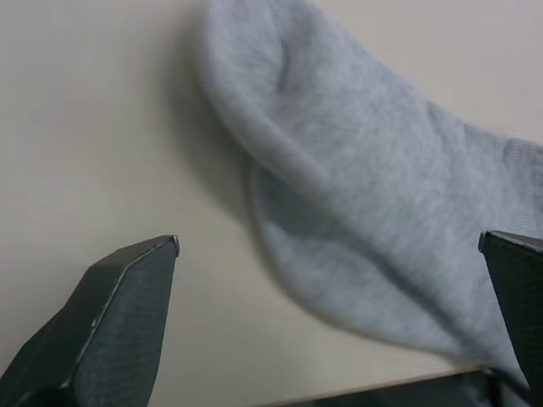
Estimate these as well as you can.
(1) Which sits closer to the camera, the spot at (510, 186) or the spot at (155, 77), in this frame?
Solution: The spot at (155, 77).
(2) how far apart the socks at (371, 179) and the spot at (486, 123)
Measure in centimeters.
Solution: 8.4 cm.
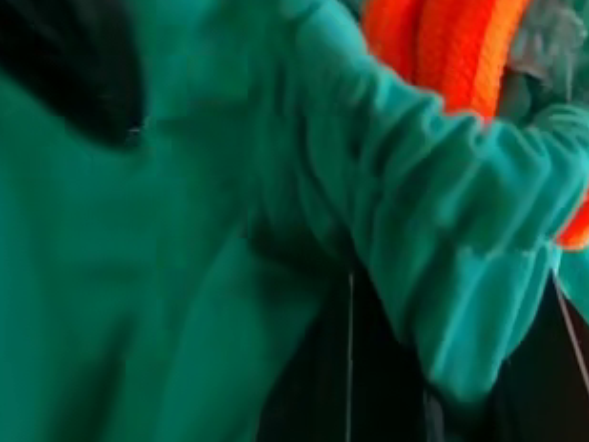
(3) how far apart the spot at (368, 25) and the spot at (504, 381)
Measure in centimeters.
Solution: 3.9 cm.
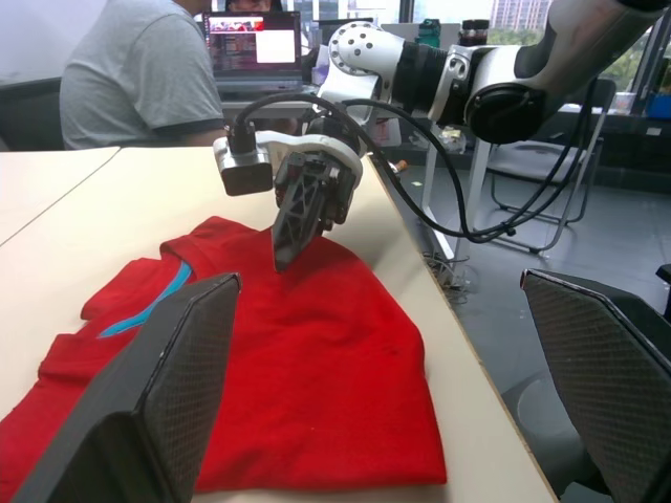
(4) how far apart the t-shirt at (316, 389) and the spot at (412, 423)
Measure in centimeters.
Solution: 5.4 cm.
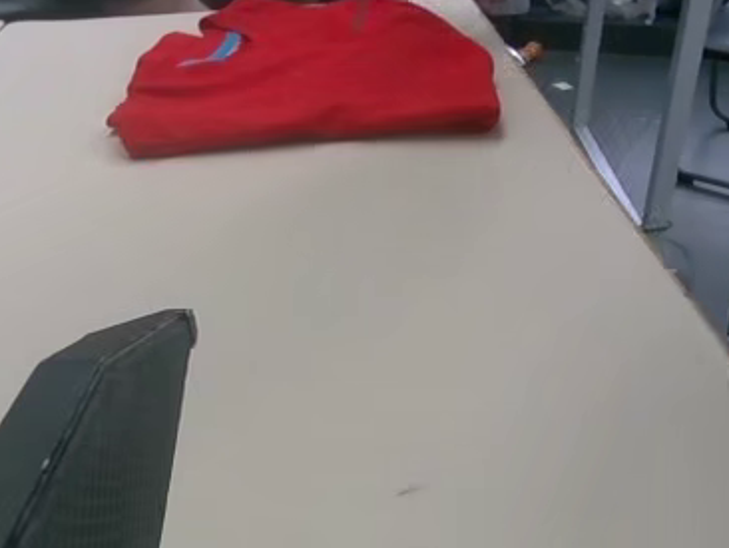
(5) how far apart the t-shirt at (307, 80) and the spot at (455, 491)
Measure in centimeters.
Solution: 30.3 cm.
